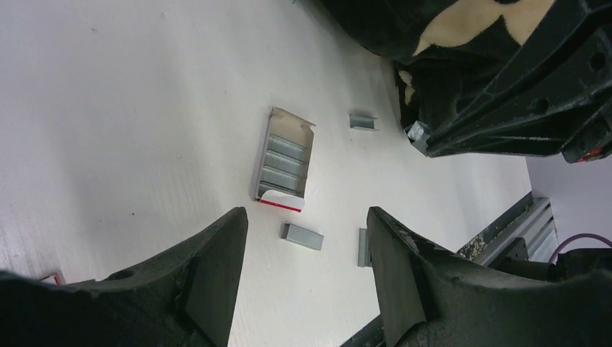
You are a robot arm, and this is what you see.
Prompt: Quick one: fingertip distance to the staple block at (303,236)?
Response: 107 mm

